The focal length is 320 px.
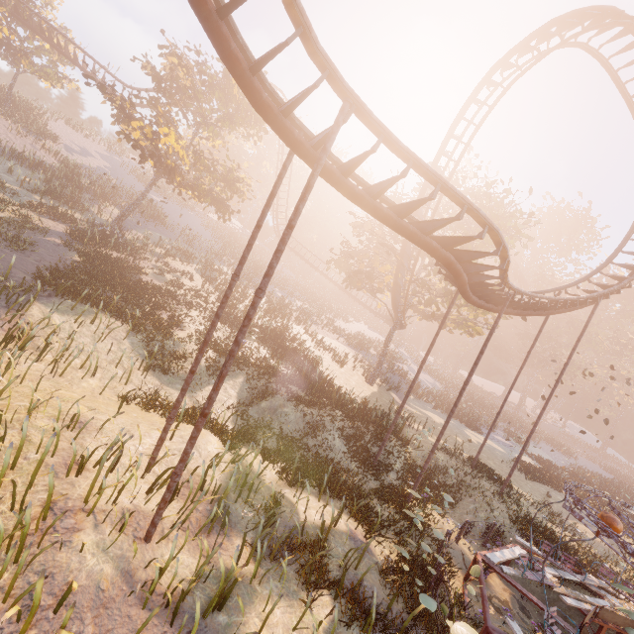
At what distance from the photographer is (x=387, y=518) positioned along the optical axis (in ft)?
36.0

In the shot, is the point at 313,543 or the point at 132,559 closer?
the point at 132,559

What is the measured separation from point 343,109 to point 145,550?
926 centimetres

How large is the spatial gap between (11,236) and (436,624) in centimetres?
2317

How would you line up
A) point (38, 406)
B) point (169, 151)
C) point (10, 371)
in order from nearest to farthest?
point (38, 406), point (10, 371), point (169, 151)

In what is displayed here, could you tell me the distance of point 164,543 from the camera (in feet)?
21.7

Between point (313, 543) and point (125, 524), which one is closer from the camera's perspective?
point (125, 524)

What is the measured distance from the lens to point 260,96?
6.03 meters

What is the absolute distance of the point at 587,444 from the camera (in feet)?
229

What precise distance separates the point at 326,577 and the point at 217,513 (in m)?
3.12

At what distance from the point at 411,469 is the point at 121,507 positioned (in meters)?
13.4

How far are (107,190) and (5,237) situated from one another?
18858 mm

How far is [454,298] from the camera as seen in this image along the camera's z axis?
14.4 m

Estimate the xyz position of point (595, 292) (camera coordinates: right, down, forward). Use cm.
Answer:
(1431, -125, 1627)

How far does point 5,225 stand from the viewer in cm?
1659

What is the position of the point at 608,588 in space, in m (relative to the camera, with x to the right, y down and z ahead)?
(11.00, 10.25, 11.95)

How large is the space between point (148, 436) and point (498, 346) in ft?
207

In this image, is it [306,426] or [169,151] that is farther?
[169,151]

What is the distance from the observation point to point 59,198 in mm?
23688

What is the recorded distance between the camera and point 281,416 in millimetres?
14938

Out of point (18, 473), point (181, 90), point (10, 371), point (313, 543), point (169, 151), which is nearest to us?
point (18, 473)

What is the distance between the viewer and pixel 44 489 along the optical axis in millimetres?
6160

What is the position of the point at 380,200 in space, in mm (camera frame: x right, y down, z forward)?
(1822, -3319, 9039)
